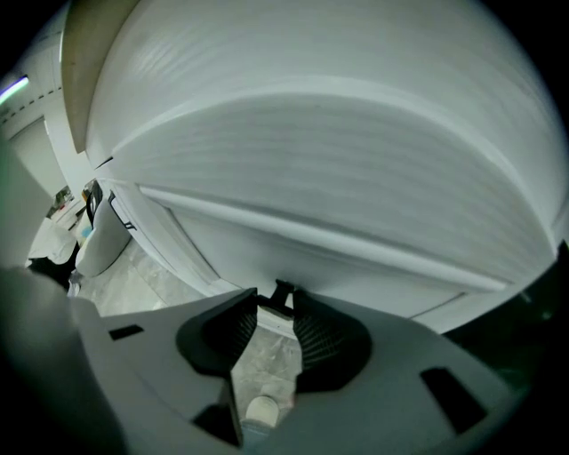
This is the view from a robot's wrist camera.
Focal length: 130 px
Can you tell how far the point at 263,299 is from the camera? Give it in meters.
Around 0.092m
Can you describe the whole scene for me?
A gripper with two black ribbed fingers is in front of a large white panelled surface that looks like the front of a cabinet or drawer, with a small black handle between the fingertips. The wide-angle view has dark corners and curves the straight edges. On the left is part of a room with a pale tiled floor, a whitish chair-like object and a bright ceiling light.
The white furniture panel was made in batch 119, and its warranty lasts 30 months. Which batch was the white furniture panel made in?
Batch 119
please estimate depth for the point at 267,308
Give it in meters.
Around 0.091m
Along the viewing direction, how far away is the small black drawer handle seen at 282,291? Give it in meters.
Around 0.098m
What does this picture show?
It shows a gripper's two black fingers close to a small black handle on a white panelled piece of furniture, with part of a room visible on the left.
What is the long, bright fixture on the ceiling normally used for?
It is used to light up the room.
